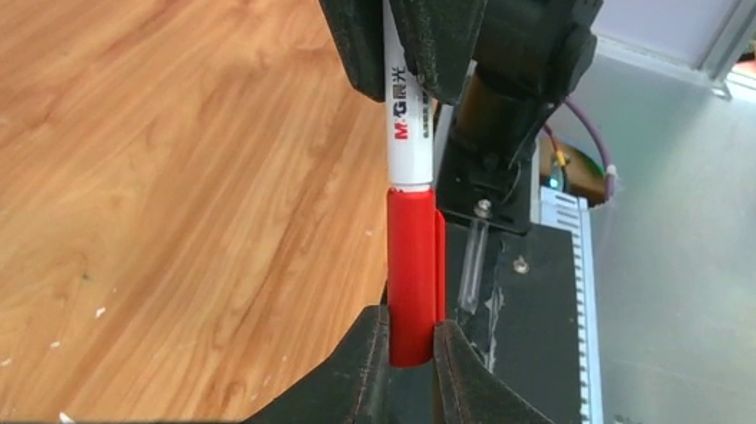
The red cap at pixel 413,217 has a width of 0.013 metres.
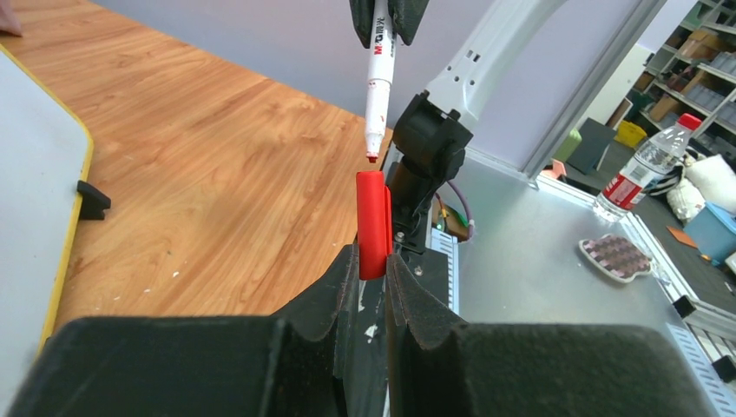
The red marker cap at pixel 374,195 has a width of 0.013 metres.
